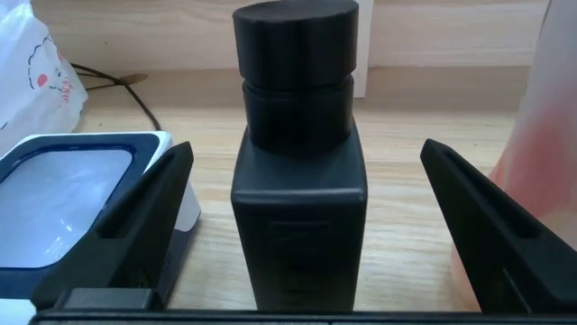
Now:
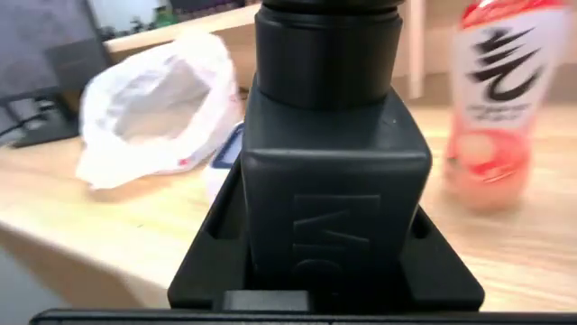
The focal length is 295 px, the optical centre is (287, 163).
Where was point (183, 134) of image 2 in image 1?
out of view
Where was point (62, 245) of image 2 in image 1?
out of view
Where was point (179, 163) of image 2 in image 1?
out of view
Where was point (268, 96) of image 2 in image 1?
on the gripper
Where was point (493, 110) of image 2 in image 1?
out of view
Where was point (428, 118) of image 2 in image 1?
[386, 131]
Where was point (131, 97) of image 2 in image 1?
out of view
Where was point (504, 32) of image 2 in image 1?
out of view
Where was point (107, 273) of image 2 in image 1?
out of view
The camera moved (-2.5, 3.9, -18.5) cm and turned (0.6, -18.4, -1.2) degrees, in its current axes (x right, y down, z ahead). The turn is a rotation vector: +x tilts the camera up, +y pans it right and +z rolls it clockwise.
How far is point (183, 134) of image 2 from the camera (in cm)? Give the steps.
Same point in image 1: out of view, so can't triangulate
Estimated depth ~ 44.0 cm
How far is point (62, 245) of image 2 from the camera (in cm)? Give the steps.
Same point in image 1: out of view, so can't triangulate
Estimated depth ~ 39.7 cm
